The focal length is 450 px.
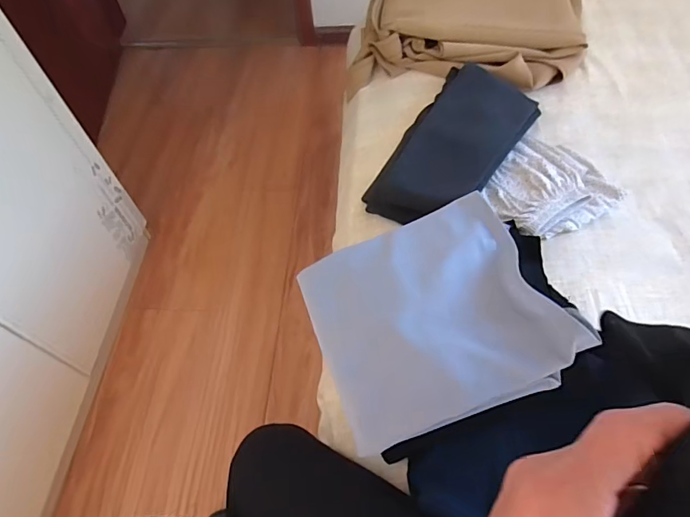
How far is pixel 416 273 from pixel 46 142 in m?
0.795

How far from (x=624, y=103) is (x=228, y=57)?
4.281 ft

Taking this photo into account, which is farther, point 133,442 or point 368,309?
point 133,442

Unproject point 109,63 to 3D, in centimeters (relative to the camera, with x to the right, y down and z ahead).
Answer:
(-84.7, -70.2, 163.5)

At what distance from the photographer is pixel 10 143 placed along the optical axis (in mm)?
834

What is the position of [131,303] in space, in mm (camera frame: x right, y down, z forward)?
(-581, 124, 1236)

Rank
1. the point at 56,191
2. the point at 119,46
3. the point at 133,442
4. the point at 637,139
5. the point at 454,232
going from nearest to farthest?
1. the point at 454,232
2. the point at 637,139
3. the point at 56,191
4. the point at 133,442
5. the point at 119,46

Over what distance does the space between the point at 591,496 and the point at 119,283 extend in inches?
47.70

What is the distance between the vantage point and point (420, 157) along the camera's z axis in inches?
27.03

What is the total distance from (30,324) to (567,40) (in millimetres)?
1153

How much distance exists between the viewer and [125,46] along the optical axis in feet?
5.689

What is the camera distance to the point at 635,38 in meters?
0.880

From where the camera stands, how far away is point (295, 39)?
1690 millimetres

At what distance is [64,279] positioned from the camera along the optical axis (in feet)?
3.241

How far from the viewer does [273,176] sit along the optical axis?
143.3 centimetres

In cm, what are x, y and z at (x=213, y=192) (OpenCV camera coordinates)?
(-40.6, -20.5, 140.7)

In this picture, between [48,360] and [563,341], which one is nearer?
[563,341]

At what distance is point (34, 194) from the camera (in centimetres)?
89.3

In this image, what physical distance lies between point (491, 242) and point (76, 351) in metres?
0.951

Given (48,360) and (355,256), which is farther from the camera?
(48,360)

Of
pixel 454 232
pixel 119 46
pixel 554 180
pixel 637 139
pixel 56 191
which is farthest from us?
pixel 119 46

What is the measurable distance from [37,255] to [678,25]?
1348mm

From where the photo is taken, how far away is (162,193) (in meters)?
1.421
